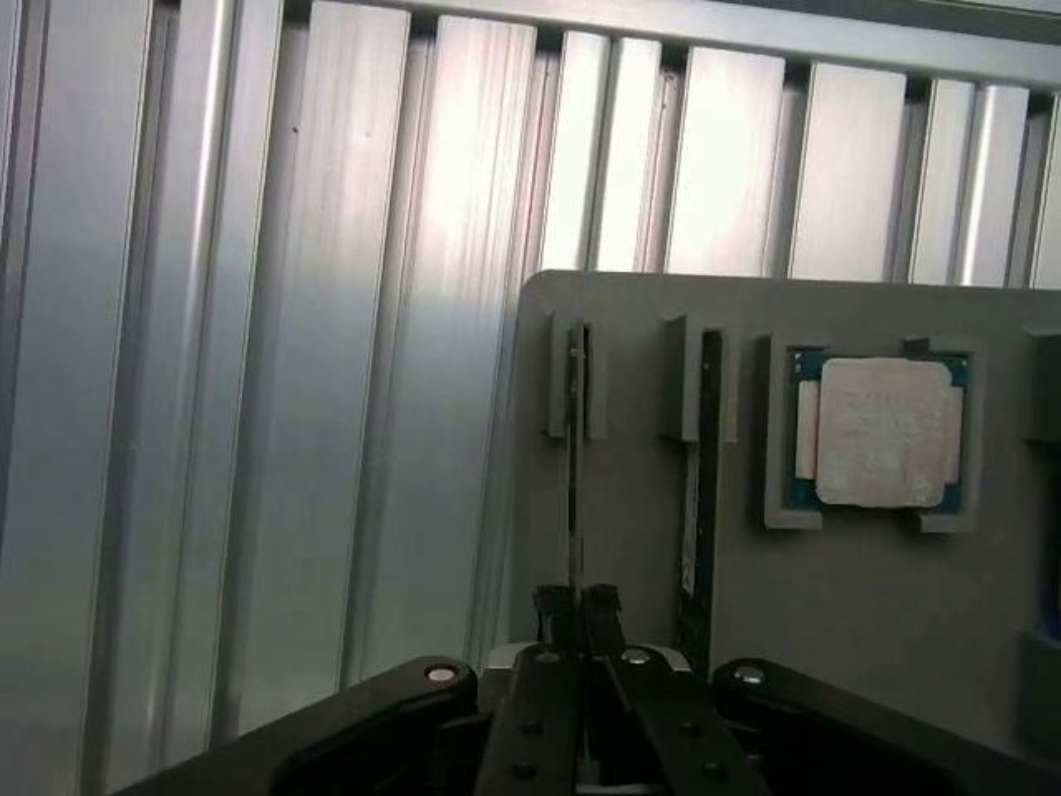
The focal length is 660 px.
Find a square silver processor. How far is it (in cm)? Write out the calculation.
Position in the image: (886, 455)
Edges: (880, 359), (880, 506)
Size in pixels = 506 - 359 = 147 px
Real size ≈ 4.3 cm
Distance from the camera = focal length × real size / size in pixels = 660 × 4.3 / 147 = 19.3 cm
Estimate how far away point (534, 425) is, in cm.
20.2
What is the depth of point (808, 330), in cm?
20.0
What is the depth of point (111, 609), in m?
0.20
